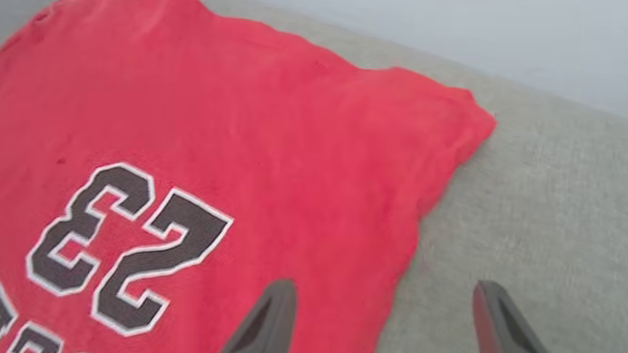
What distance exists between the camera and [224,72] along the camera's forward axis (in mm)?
337

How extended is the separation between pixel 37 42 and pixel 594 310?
430mm

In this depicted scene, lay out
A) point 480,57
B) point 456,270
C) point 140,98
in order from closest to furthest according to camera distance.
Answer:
point 456,270 → point 140,98 → point 480,57

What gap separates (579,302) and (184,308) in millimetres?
214

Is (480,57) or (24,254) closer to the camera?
(24,254)

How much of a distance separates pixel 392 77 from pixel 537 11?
0.19 m

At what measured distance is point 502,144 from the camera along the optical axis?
28.4cm

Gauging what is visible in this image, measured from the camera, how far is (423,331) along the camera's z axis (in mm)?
228

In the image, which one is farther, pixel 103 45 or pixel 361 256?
pixel 103 45

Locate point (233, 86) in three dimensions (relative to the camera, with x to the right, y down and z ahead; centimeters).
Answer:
(-5.5, -6.2, 32.9)

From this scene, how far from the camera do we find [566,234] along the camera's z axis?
0.809ft

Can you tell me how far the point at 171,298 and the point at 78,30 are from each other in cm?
24.3

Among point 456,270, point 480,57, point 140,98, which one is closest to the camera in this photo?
point 456,270

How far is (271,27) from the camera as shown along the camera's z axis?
0.37 meters

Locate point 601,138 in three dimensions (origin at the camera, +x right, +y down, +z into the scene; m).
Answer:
(0.193, -0.027, 0.283)

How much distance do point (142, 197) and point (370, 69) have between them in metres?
0.17

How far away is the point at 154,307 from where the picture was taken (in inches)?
9.75

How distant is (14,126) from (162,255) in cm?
15.8

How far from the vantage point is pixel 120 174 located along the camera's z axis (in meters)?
0.30

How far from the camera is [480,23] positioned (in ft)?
1.46

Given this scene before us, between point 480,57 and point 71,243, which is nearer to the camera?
point 71,243

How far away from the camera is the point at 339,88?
313 mm

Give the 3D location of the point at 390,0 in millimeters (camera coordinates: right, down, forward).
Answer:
(81, -184, 480)
